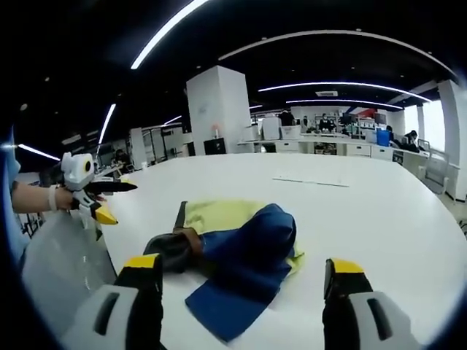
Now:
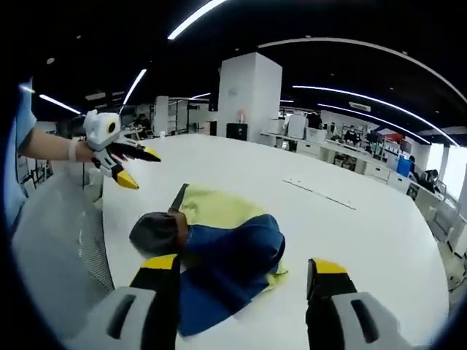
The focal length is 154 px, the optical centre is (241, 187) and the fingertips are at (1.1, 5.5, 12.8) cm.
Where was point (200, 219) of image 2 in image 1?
[208, 227]
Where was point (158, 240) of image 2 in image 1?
[172, 257]
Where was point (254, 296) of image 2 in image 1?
[281, 282]
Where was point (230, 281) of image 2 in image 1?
[254, 274]
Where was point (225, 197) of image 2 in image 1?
[227, 202]
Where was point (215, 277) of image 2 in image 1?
[239, 274]
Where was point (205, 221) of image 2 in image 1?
[213, 227]
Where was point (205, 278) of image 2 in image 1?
[228, 280]
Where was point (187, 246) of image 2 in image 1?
[203, 255]
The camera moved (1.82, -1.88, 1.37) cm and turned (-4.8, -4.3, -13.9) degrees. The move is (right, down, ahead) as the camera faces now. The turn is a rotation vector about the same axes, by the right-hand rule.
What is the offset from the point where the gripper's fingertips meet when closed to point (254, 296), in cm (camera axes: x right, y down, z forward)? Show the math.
In image 1: (281, 282)
Lens distortion: too large to triangulate
Estimated depth ~ 15.4 cm
Right of the camera ~ 1.6 cm
Down from the camera ~ 13.4 cm
From the fingertips = (right, down, depth) - fingertips = (1.6, 13.4, 15.4) - (1.1, 5.5, 12.8) = (0.5, 7.9, 2.6) cm
Between the fingers? no
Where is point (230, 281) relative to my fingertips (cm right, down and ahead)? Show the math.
In image 1: (254, 274)
Lens distortion: too large to triangulate
Estimated depth ~ 15.9 cm
Right of the camera ~ -1.3 cm
Down from the camera ~ 11.3 cm
From the fingertips = (right, down, depth) - fingertips = (-1.3, 11.3, 15.9) - (1.1, 5.5, 12.8) = (-2.4, 5.8, 3.1) cm
Between the fingers? no
